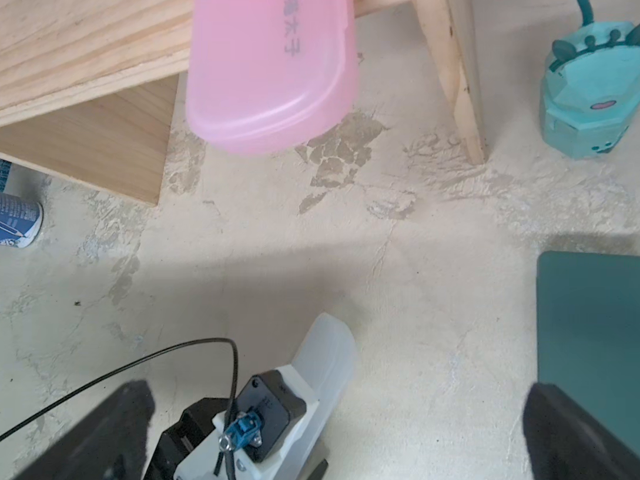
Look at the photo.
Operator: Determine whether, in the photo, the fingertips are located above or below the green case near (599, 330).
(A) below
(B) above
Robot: (A) below
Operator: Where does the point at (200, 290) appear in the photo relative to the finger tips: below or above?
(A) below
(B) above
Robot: (B) above
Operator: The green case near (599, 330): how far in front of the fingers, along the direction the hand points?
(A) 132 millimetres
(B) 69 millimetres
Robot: (A) 132 millimetres
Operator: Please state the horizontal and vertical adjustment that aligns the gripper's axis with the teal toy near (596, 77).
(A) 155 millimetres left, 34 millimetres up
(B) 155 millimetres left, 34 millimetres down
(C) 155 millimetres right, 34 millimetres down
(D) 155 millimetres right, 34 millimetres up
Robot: (D) 155 millimetres right, 34 millimetres up
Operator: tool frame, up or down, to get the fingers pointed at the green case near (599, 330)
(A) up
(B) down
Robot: (B) down
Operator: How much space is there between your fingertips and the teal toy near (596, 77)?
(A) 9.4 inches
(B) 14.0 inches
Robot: (A) 9.4 inches
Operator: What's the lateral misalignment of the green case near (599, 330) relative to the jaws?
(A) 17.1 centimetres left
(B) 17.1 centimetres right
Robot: (B) 17.1 centimetres right
